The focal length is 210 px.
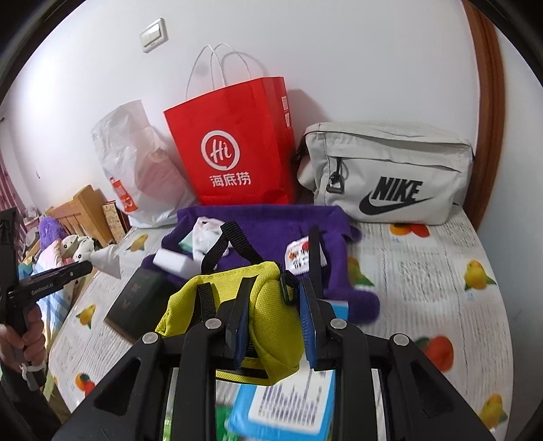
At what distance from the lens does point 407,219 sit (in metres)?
0.33

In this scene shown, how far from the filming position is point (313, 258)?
0.30m

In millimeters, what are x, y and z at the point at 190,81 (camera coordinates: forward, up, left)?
(391, 371, 212)

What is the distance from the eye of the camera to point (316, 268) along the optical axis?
0.937 feet

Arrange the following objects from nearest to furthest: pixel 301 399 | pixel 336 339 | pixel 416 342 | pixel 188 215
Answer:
pixel 336 339 < pixel 301 399 < pixel 416 342 < pixel 188 215

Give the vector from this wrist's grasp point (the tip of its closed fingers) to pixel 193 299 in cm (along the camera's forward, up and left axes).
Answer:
(1.6, -1.6, 6.4)

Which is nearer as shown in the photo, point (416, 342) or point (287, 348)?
point (287, 348)

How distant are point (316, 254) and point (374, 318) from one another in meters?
0.13

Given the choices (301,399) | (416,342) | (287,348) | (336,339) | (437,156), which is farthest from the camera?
(437,156)

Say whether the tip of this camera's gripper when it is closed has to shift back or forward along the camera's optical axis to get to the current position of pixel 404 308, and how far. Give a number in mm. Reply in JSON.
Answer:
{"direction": "forward", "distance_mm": 104}

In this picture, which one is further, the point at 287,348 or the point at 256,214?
the point at 256,214

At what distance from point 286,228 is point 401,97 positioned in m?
0.38

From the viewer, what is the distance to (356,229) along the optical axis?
360 mm

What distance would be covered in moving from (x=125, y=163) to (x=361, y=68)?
0.54 m

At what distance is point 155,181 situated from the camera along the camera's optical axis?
41.4cm

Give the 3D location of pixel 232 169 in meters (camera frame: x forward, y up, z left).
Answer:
(0.394, 0.122, 0.086)

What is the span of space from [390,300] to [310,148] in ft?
0.93

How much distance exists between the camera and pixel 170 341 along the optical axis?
0.07 m

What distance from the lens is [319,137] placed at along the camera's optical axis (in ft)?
1.10

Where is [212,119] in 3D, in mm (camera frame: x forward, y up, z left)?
(333, 205, 117)

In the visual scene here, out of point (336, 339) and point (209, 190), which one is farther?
point (209, 190)

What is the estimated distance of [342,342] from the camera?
64 millimetres

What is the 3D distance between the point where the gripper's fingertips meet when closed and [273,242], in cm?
24.8

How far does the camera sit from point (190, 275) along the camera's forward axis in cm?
31.5

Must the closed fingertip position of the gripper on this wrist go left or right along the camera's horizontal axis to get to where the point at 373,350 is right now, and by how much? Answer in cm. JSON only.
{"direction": "right", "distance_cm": 3.6}

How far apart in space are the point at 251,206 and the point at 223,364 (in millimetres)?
375

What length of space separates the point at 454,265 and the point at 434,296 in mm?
85
